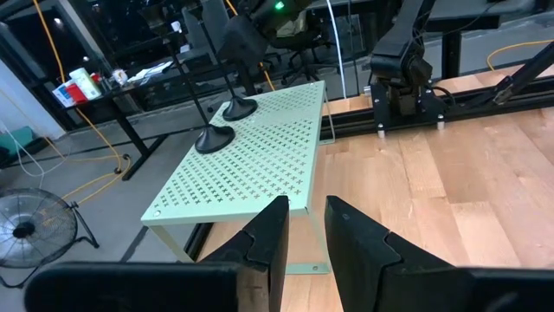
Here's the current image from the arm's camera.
Operator: Is point (356, 113) more than 0.3 meters from where the picture was taken?
Robot: Yep
Operator: Depth reading at point (445, 64)? In m, please.
Robot: 1.41
Operator: How much more remote from the camera is point (285, 79) than point (387, 231)? In m, please.
Robot: 3.08
Operator: distance camera point (5, 128)
In m, please.
Robot: 3.81
Operator: Say the depth of point (81, 211). In m, please.
Robot: 2.39
Operator: What's the depth to point (163, 68)? In m, please.
Robot: 2.15
